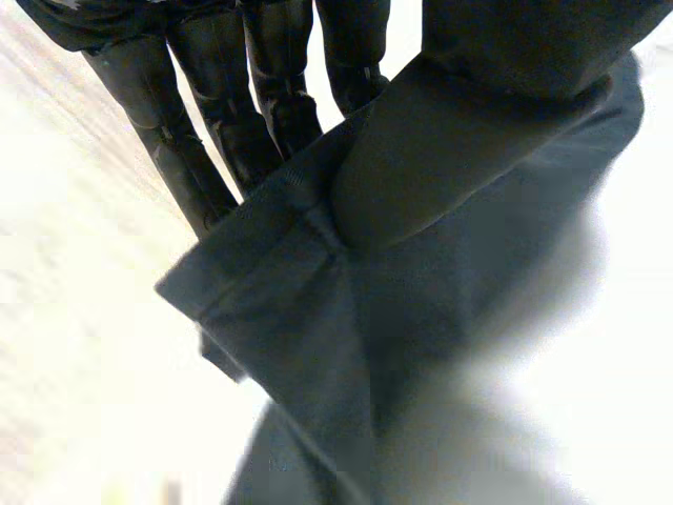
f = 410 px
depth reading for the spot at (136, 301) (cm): 58.6
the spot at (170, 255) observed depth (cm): 61.1
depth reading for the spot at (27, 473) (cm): 52.2
